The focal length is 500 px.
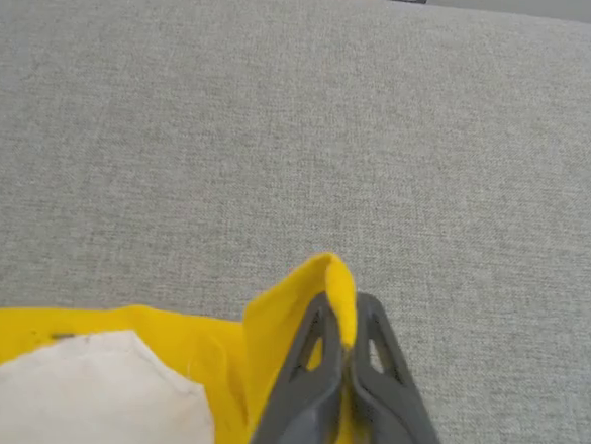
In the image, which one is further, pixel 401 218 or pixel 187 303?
pixel 401 218

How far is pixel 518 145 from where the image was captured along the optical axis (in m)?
0.199

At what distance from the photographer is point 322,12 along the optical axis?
0.803 ft

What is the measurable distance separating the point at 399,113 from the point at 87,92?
0.122m

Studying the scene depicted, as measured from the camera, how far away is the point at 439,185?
183 millimetres

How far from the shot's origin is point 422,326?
0.151 m

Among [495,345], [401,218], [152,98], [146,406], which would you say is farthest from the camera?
[152,98]

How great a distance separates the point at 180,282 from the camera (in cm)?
15.4

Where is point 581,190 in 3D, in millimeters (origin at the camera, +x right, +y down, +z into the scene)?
(112, -12, 189)

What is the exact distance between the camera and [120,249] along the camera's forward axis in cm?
16.0

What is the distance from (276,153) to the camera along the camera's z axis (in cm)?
18.6

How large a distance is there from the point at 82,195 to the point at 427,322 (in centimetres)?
12.0

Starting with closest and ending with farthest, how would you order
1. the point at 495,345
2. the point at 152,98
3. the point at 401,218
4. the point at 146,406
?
the point at 146,406, the point at 495,345, the point at 401,218, the point at 152,98

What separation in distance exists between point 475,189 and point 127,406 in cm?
13.7

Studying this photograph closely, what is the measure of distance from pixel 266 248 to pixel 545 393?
97 millimetres

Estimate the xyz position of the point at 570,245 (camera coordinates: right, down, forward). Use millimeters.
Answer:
(99, 8, 174)

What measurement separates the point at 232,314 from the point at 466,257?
80 mm

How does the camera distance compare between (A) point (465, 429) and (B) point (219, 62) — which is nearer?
(A) point (465, 429)

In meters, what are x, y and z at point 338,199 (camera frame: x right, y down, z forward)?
(0.016, -0.008, 0.176)

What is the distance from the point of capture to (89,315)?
14.0 centimetres

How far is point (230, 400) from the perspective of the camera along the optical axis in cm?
12.8

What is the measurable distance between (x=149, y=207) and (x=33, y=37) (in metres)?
0.105
